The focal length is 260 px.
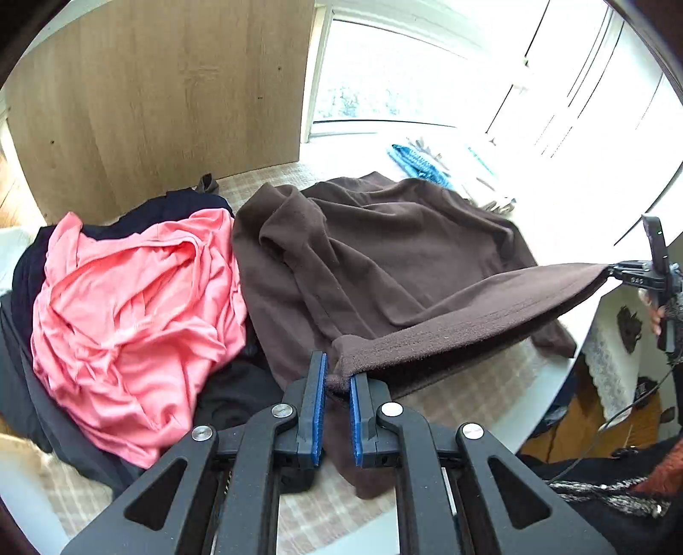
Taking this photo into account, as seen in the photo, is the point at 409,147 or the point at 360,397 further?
the point at 409,147

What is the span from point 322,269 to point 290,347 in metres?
0.094

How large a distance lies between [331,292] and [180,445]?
0.780 ft

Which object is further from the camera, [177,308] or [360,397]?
[177,308]

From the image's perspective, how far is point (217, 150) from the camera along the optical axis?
0.365m

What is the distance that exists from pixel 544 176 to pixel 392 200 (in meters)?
0.913

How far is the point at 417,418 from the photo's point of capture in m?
0.071

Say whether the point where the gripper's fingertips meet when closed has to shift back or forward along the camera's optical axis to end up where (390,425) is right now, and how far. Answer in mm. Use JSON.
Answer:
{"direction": "back", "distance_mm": 61}

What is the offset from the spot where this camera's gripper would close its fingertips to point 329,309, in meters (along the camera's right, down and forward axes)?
(-0.008, -0.012, 0.148)

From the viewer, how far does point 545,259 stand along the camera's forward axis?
0.468 metres

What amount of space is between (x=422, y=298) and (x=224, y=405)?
274 mm

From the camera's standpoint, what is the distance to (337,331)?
26.5cm

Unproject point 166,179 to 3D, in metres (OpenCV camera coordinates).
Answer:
(-0.293, -0.188, 0.346)

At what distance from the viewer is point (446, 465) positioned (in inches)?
2.39

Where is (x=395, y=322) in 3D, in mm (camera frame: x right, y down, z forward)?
(70, 41, 308)

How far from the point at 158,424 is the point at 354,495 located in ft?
0.727

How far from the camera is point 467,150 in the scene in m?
0.519

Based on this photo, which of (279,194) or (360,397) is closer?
(360,397)

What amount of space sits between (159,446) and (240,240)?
9.38 inches

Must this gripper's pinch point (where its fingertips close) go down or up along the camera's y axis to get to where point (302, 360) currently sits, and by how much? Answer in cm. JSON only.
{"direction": "down", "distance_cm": 3.3}

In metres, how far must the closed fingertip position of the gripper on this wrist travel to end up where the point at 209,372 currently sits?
0.162

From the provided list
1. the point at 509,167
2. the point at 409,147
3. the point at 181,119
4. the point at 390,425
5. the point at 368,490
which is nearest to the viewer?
the point at 390,425

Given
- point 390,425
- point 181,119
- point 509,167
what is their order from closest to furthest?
point 390,425 < point 181,119 < point 509,167

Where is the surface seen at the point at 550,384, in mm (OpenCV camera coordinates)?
(375, 169, 322)

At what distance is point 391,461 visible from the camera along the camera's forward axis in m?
0.064

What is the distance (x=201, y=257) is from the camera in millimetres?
253

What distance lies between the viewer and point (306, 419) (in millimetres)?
74
